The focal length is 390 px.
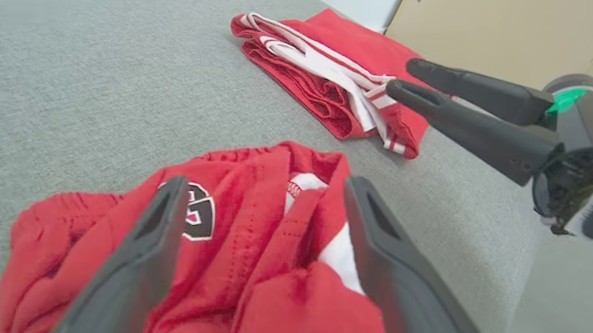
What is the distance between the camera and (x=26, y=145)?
190 millimetres

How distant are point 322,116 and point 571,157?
17.4cm

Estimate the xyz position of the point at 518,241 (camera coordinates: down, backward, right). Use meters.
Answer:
(0.064, -0.350, 0.187)

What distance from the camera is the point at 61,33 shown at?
10.87 inches

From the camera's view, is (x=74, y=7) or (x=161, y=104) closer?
(x=161, y=104)

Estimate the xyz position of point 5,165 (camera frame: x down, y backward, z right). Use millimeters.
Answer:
(0, -177, -143)

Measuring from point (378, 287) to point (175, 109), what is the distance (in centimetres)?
20.8

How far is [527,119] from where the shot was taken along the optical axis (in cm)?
22.9

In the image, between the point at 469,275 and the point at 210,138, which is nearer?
the point at 210,138

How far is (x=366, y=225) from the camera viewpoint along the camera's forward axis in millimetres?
87

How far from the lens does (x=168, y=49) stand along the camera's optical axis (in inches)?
12.10

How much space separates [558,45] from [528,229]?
3.134 feet

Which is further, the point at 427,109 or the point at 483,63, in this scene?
the point at 483,63

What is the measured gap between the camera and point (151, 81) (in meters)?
0.267

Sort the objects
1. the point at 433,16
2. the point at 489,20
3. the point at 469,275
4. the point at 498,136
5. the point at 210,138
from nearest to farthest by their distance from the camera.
1. the point at 498,136
2. the point at 210,138
3. the point at 469,275
4. the point at 489,20
5. the point at 433,16

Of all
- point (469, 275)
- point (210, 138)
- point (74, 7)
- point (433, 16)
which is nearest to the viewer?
point (210, 138)

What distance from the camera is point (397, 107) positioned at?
11.94 inches

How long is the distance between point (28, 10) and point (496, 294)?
0.415 meters

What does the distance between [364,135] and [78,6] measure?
0.891 feet

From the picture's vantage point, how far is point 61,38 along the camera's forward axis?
271 millimetres

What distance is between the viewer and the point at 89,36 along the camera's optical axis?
11.29 inches

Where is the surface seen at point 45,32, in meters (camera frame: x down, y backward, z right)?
(-0.101, -0.271, -0.190)

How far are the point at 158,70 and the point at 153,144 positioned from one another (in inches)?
3.29
